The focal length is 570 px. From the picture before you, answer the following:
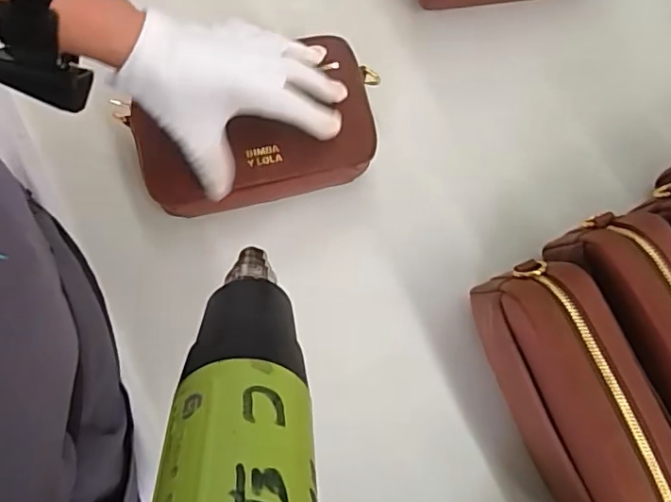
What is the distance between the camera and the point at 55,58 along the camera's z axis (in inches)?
14.42

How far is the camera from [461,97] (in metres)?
0.54

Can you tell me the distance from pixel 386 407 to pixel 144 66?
317mm

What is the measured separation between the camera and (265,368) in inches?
11.08

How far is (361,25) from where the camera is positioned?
0.54 metres

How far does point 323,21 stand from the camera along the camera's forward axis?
541 millimetres

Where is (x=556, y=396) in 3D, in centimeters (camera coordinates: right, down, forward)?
(14.7, 9.4, 40.2)

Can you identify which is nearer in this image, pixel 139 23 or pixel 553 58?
pixel 139 23

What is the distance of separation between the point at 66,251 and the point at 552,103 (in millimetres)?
452

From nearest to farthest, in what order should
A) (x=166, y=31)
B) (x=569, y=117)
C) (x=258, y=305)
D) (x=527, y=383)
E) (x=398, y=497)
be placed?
(x=258, y=305) < (x=166, y=31) < (x=527, y=383) < (x=398, y=497) < (x=569, y=117)

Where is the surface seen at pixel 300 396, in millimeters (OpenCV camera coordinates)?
(-17, 68, 284)

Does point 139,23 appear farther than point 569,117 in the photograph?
No

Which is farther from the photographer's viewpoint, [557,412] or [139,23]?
[557,412]

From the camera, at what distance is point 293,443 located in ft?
0.84

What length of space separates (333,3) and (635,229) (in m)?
0.34

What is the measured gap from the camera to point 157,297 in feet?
1.67

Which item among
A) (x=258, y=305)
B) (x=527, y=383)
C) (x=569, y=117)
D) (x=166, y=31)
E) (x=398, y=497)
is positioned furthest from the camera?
(x=569, y=117)

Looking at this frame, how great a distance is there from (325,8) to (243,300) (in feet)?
1.12

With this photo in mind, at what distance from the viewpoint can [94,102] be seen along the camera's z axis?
482mm

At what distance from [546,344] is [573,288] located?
42 millimetres

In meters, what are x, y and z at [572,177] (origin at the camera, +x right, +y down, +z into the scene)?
(0.215, -0.069, 0.523)

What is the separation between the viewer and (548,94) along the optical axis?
536 millimetres

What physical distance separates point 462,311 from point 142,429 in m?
0.28
